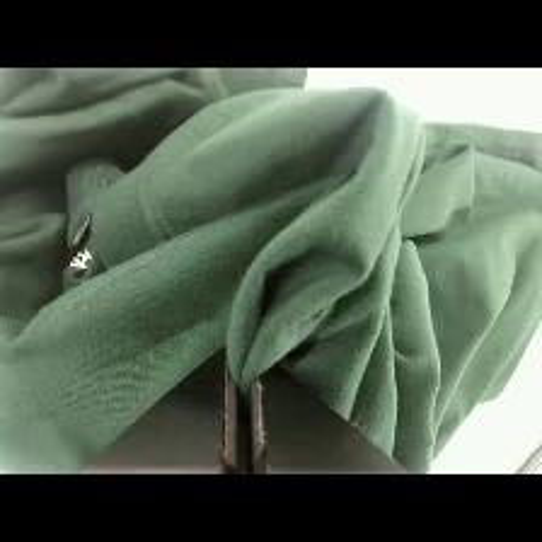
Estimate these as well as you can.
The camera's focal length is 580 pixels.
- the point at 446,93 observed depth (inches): 12.9
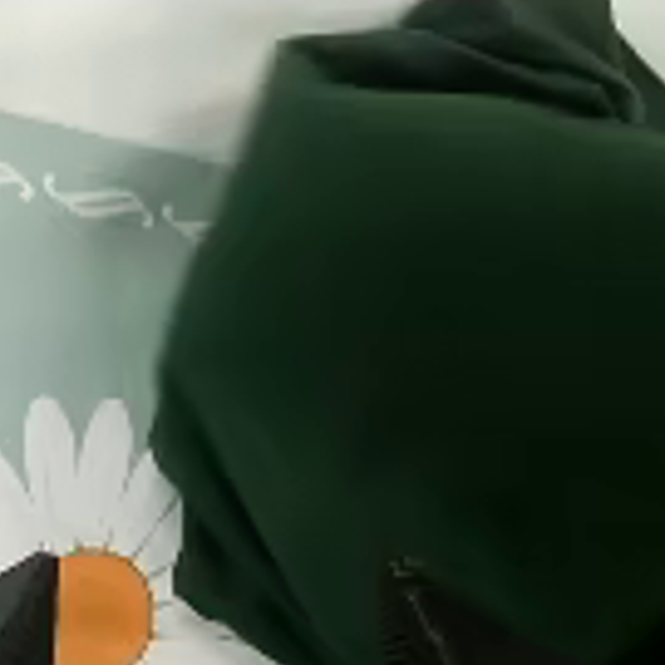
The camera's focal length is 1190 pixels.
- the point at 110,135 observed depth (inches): 12.7
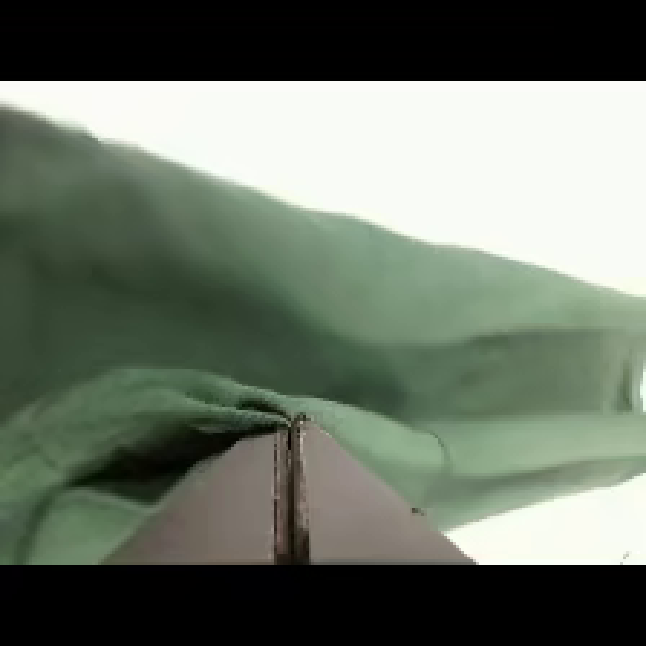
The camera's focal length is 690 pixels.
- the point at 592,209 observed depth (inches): 19.0
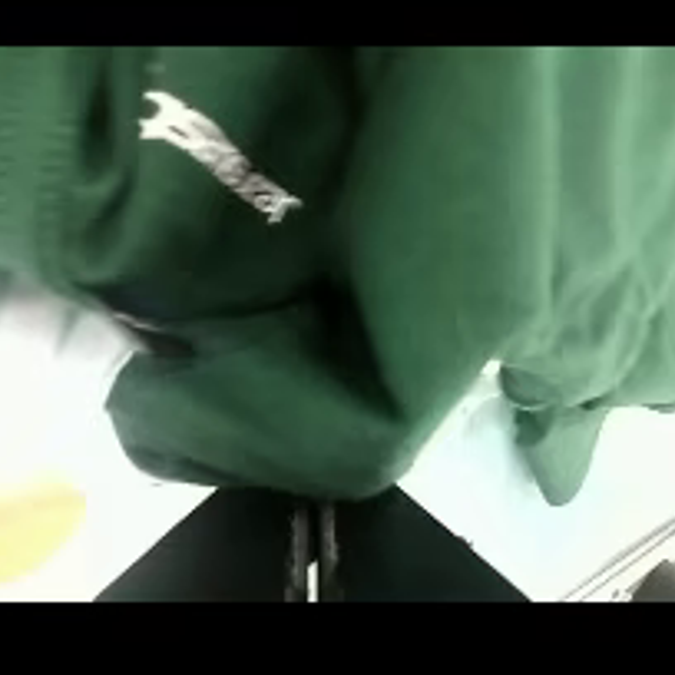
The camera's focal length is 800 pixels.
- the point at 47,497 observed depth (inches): 7.2
